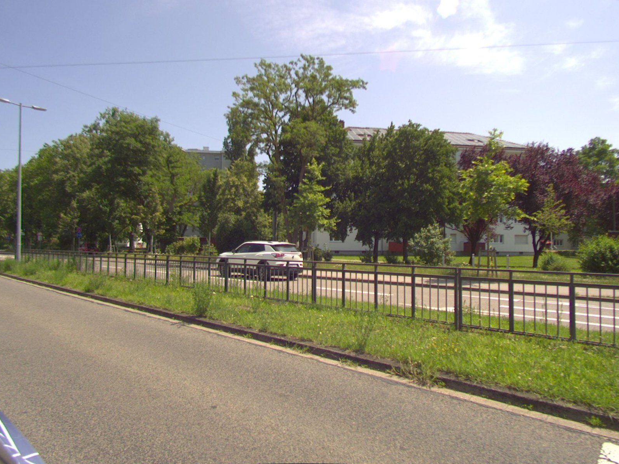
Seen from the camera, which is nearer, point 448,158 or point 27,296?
point 27,296

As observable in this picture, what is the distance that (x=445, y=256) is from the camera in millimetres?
23358

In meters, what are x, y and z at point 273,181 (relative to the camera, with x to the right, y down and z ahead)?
(-2.67, -3.60, 28.52)

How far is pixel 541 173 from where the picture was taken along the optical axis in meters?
28.9

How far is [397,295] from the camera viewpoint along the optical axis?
11586 millimetres

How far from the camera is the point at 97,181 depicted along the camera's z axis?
43387 millimetres

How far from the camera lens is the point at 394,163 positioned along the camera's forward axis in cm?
2795

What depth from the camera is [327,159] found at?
3118 cm

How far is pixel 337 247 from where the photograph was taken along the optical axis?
4915 centimetres

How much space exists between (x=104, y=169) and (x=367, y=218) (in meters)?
30.0

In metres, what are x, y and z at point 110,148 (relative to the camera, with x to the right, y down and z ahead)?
(-22.78, -9.31, 43.84)

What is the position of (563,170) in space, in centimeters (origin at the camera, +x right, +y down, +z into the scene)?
(1965, -461, 3010)

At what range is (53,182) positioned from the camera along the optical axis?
5238 cm

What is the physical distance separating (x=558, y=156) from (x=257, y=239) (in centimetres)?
2605

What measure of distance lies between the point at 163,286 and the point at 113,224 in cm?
3423

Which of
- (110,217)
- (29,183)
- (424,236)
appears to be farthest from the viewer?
(29,183)

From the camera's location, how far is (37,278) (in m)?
14.1

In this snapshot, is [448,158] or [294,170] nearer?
[448,158]

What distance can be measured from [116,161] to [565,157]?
4303cm

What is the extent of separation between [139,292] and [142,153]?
120ft

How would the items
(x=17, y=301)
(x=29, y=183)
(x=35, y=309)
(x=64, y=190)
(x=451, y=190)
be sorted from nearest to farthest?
(x=35, y=309) → (x=17, y=301) → (x=451, y=190) → (x=64, y=190) → (x=29, y=183)

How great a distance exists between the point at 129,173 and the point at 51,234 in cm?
2107

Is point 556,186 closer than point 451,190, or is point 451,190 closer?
point 451,190
